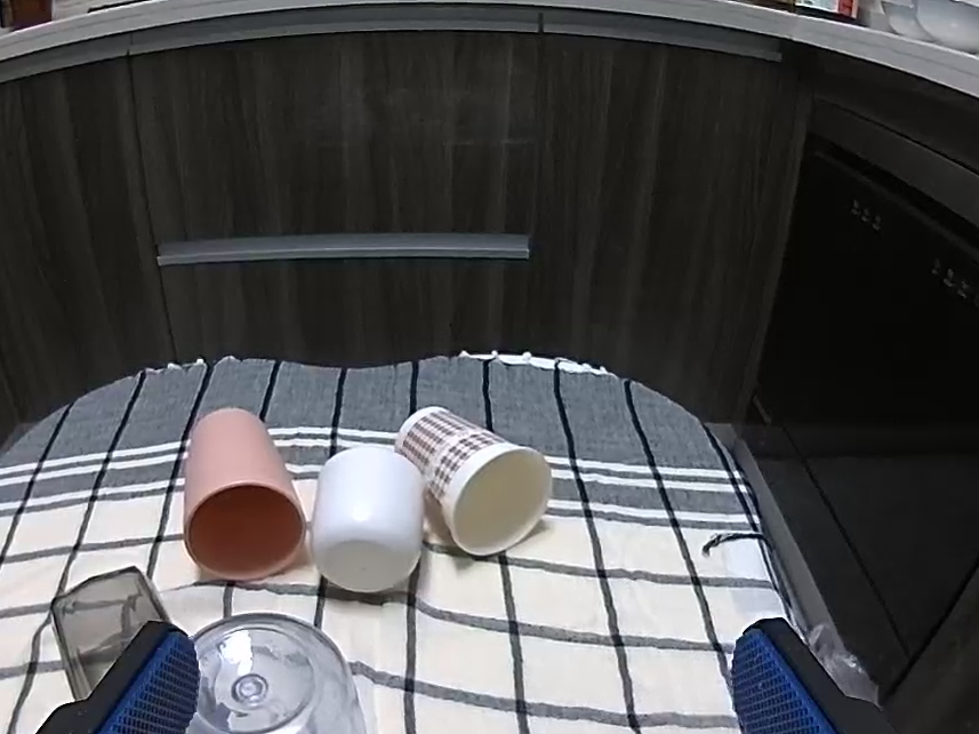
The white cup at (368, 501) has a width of 0.061 m.
